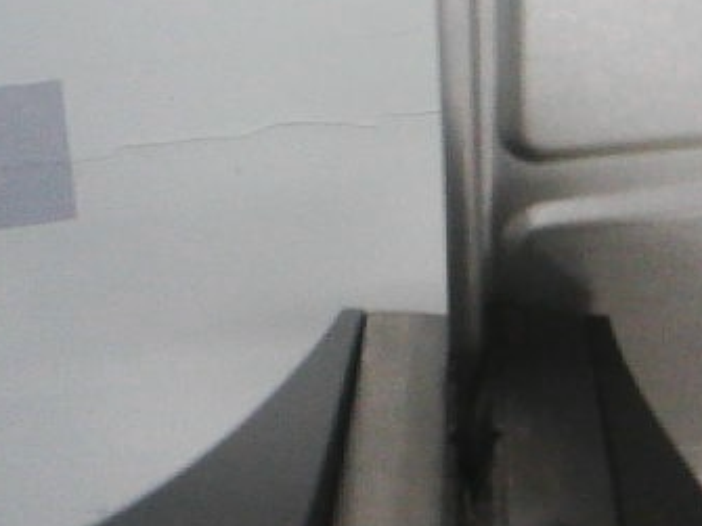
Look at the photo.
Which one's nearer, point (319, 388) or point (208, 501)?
point (208, 501)
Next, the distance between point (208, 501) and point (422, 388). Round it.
approximately 3 cm
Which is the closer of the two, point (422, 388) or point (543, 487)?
point (543, 487)
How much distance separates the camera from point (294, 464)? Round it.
approximately 8 cm
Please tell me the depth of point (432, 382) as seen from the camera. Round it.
approximately 11 cm
